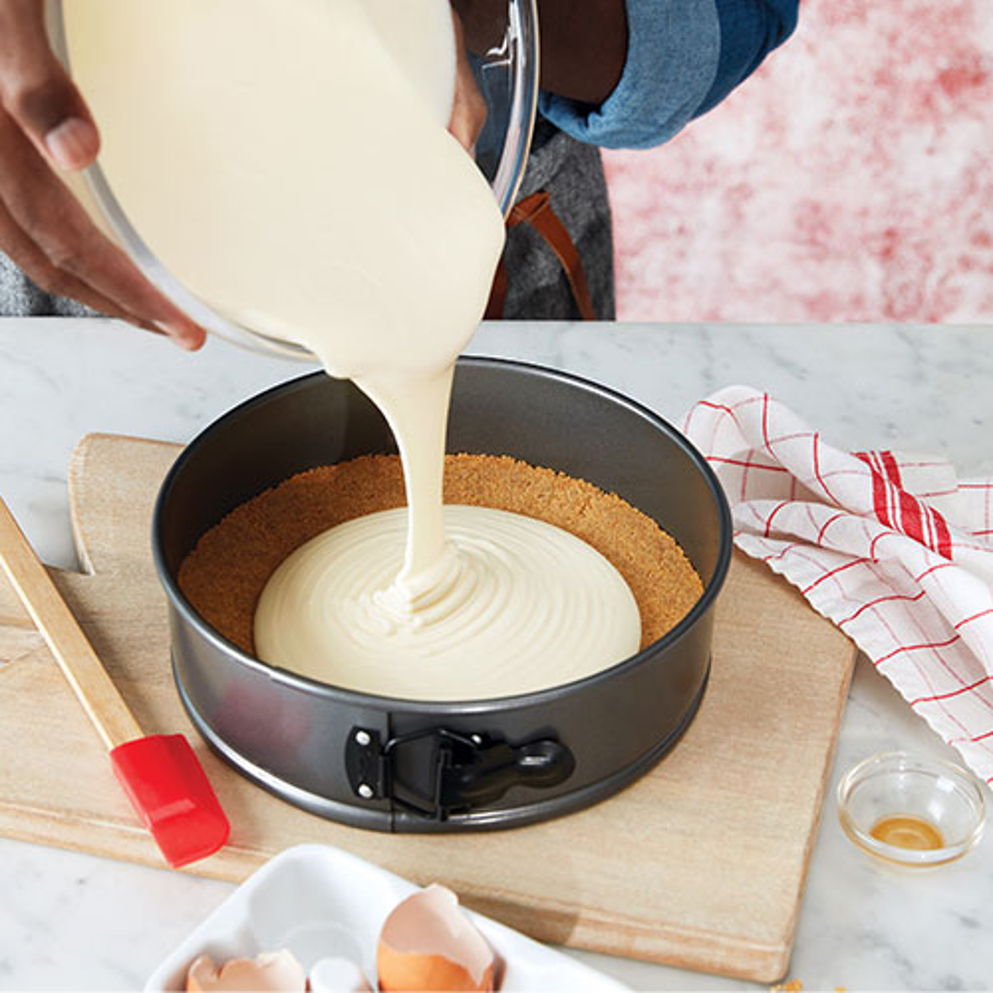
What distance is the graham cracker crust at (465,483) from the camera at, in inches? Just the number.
40.2

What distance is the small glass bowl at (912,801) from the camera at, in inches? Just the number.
34.0

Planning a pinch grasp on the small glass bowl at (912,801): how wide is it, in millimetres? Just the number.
60

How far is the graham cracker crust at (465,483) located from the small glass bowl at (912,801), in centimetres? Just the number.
27.5

